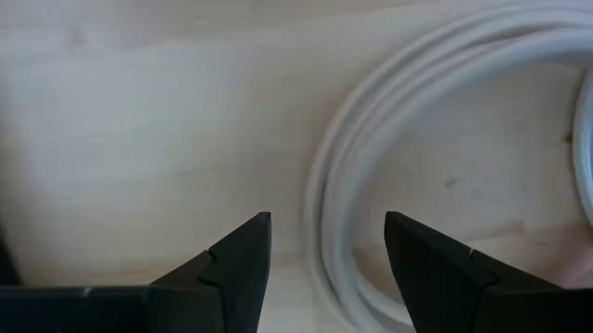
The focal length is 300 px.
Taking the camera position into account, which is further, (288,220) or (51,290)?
(288,220)

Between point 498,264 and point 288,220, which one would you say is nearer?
point 498,264

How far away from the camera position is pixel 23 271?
0.408 feet

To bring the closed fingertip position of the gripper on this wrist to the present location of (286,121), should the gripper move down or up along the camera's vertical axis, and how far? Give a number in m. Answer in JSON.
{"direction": "up", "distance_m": 0.037}

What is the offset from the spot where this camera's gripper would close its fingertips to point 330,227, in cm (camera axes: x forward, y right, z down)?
(1.1, 0.2, 0.4)

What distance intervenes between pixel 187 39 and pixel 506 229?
143 mm

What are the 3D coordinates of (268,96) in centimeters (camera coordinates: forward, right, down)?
(10.8, -1.1, -2.6)

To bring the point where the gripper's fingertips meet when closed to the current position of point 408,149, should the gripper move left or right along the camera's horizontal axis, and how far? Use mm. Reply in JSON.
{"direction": "right", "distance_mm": 31}

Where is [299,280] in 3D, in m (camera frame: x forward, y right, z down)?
(0.127, 0.000, 0.047)

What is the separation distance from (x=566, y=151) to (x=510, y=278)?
0.278ft

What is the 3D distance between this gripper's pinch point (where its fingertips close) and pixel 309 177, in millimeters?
18

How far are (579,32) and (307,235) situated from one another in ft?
0.392

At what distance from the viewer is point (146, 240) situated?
122 millimetres

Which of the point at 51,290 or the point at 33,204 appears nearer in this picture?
the point at 51,290

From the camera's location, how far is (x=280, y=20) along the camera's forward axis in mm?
102

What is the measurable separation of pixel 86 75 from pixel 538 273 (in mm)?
196

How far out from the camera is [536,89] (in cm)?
10.8

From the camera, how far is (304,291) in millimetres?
128

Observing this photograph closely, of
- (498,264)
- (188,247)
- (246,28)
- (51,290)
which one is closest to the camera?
(51,290)

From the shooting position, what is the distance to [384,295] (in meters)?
0.129

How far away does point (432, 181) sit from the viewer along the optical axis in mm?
116

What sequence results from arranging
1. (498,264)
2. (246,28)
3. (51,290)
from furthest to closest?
(246,28) → (498,264) → (51,290)

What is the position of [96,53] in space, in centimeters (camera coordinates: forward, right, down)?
(10.4, -7.1, -4.1)

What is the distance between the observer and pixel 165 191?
0.117m

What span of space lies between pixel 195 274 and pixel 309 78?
0.245ft

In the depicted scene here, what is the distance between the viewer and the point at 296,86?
107mm

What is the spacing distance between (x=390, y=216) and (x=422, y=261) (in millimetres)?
25
